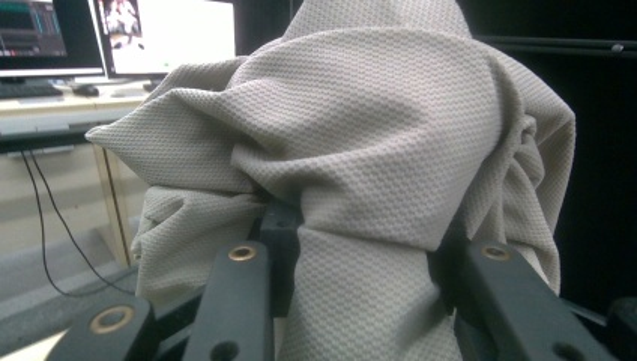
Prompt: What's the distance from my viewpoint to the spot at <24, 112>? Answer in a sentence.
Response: The estimated depth of the spot at <24, 112> from the camera is 98.1cm.

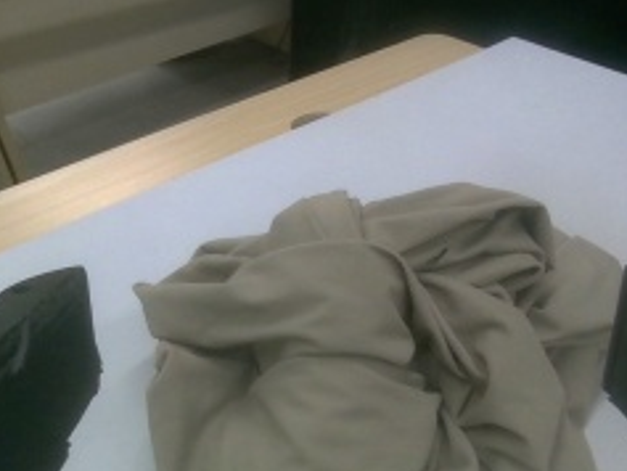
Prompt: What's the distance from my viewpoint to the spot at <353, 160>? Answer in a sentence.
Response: The estimated depth of the spot at <353, 160> from the camera is 42.0cm.

